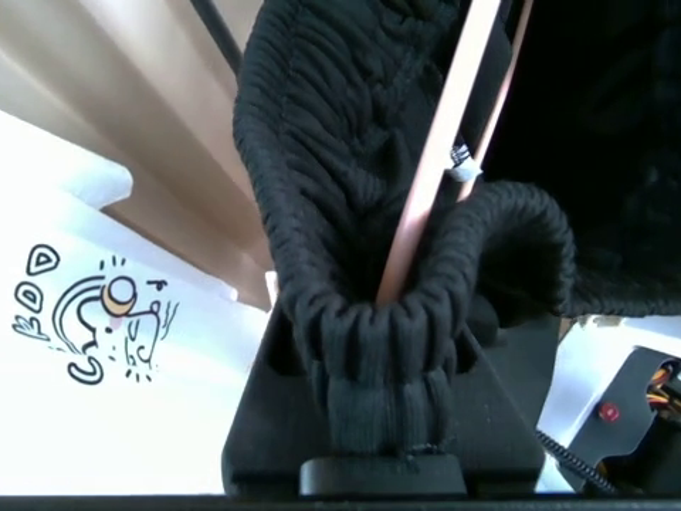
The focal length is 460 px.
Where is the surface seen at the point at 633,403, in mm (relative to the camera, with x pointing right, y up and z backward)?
(524, -266, -836)

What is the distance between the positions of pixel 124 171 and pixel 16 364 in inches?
12.72

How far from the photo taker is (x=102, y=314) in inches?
20.92

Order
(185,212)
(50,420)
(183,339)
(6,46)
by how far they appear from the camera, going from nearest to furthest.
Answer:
(50,420) → (6,46) → (183,339) → (185,212)

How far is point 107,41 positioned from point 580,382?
95.4 cm

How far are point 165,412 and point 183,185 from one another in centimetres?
45.6

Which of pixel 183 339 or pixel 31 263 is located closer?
pixel 31 263

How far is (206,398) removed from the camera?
585 millimetres

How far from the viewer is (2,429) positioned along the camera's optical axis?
0.320m

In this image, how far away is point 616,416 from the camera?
837 mm

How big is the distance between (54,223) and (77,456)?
0.245m

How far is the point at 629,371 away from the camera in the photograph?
33.88 inches

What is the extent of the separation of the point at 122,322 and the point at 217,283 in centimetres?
31.9

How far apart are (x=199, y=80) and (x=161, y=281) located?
325mm

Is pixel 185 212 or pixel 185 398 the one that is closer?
pixel 185 398

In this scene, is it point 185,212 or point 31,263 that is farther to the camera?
point 185,212

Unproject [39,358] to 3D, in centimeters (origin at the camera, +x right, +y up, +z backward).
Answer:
(-26.2, -8.9, -38.2)

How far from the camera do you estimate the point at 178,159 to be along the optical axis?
76.6 centimetres

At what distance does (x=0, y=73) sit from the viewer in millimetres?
503

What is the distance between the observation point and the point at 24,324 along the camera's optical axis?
1.354 ft

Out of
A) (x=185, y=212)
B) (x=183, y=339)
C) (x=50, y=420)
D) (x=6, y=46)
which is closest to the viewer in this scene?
(x=50, y=420)

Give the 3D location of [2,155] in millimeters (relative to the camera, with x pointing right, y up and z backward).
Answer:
(-353, 105, -456)

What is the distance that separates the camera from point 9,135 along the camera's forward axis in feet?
1.543
